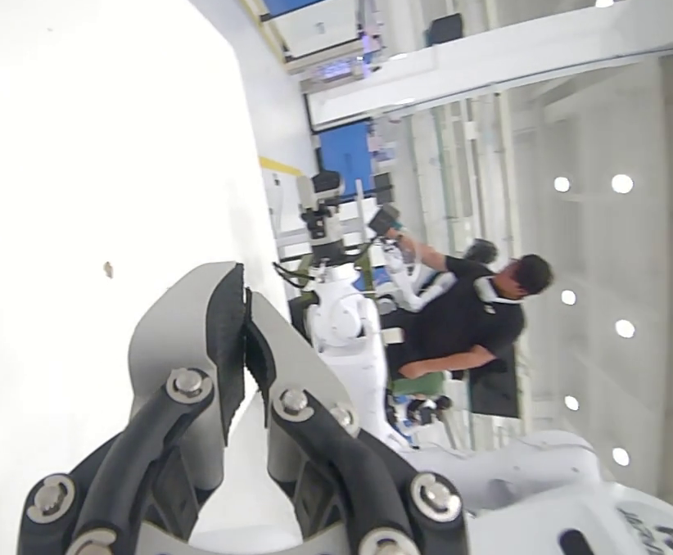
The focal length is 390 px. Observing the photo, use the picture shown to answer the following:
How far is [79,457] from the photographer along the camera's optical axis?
8.79 inches

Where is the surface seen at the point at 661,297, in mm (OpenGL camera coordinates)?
(3118, -197, -4225)

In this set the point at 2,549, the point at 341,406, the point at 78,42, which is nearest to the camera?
the point at 341,406

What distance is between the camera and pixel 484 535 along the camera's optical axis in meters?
0.426

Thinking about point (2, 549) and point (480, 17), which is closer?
point (2, 549)

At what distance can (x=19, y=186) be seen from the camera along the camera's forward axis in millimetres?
212

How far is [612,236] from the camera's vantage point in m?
4.669

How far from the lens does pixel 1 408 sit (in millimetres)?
175

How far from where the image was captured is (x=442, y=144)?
18.875ft

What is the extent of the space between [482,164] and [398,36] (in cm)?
201.7

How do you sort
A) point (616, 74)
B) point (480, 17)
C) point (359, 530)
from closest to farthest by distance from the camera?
point (359, 530), point (616, 74), point (480, 17)

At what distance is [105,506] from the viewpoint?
5.8cm

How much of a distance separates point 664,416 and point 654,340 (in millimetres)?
782

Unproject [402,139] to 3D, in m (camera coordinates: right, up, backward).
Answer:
(0.904, 1.925, -5.829)

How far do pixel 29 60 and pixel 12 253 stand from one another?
143mm

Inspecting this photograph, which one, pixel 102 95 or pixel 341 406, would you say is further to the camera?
pixel 102 95

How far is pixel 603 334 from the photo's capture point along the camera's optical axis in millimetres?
5012

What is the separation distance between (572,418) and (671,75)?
407.1 centimetres

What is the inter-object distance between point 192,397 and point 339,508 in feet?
0.126

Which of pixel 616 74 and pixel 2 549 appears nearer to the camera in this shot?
pixel 2 549

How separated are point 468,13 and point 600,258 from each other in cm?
330.9

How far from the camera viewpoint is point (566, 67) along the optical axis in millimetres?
4095

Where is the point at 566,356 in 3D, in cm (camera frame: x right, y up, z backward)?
(306.7, -106.6, -575.1)
